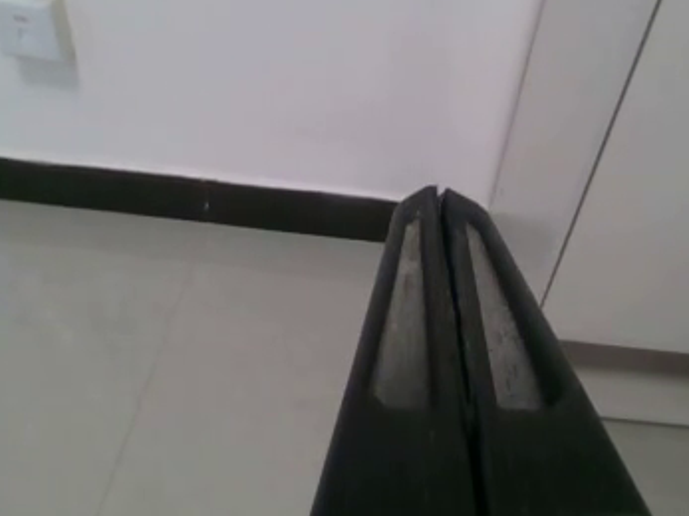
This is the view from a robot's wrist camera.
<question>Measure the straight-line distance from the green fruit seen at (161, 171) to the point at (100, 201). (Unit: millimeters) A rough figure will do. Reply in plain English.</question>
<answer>I can't tell, because I don't see any green fruit.</answer>
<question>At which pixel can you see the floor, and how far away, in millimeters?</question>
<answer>(52, 368), 793 mm</answer>
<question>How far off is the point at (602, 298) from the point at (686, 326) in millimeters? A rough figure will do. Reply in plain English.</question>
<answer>Roughly 111 mm in a straight line.</answer>
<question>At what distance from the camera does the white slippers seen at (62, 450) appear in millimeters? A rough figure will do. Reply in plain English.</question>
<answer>I don't see the white slippers anywhere in the frame.</answer>
